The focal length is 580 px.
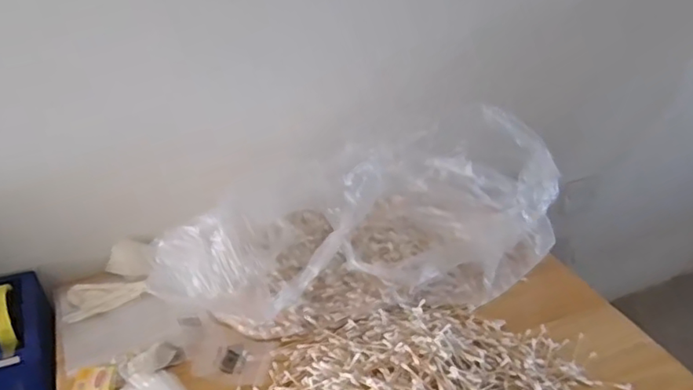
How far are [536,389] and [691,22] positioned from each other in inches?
34.39

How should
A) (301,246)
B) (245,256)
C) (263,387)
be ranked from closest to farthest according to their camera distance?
(245,256) < (263,387) < (301,246)

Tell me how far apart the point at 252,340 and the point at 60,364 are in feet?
0.838

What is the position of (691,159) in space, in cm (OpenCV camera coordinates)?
(77.6, -7.7, 127.6)

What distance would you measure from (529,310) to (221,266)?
519 millimetres

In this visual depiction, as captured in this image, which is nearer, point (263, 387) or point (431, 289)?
point (263, 387)

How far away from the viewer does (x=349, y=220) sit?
70.7 centimetres

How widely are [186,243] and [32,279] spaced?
14.47 inches

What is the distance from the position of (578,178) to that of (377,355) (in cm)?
94.1

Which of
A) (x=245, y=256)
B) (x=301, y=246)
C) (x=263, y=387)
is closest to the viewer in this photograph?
(x=245, y=256)

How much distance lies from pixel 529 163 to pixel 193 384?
0.548 m

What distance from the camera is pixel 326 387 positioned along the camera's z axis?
2.269 ft

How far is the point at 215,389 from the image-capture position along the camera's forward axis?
73.9cm

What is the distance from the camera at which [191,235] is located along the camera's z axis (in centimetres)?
65.4

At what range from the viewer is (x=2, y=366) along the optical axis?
0.726 meters

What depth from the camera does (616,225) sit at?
1.441m

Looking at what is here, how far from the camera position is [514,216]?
808 mm

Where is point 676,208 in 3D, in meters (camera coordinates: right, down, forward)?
(0.786, 0.034, 1.344)

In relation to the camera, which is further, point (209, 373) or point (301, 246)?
point (301, 246)

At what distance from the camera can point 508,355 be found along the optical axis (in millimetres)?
733

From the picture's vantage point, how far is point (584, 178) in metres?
1.432

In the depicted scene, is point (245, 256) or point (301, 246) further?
point (301, 246)

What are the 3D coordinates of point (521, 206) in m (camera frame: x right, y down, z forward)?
(0.247, 0.018, 0.803)
